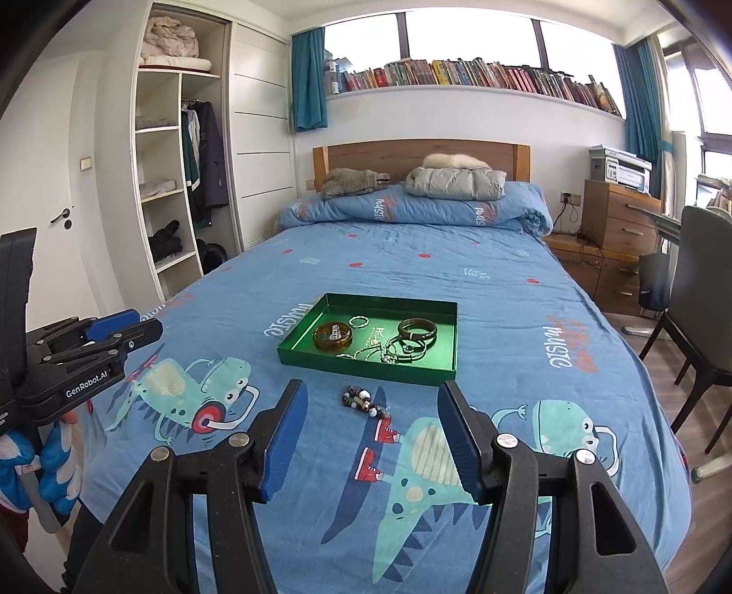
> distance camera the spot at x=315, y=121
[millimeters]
Approximately 1709 mm.
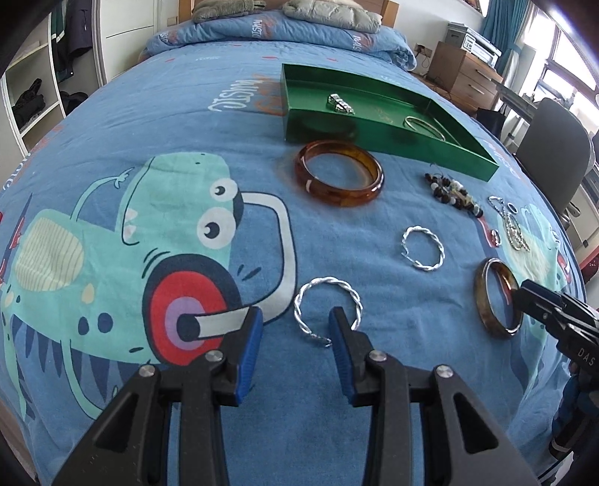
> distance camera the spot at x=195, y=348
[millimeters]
Approximately 107 mm.
